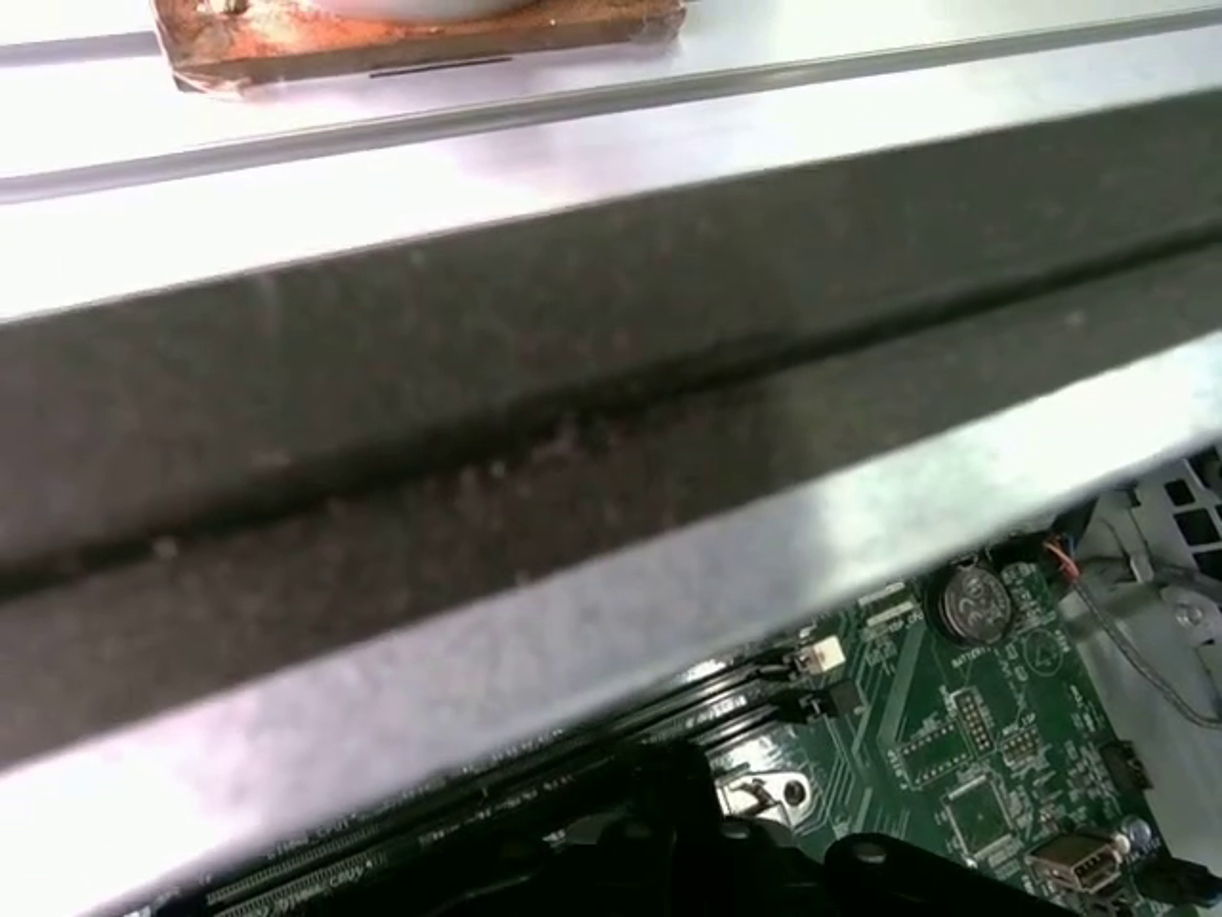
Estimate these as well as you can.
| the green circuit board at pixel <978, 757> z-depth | 0.194 meters |
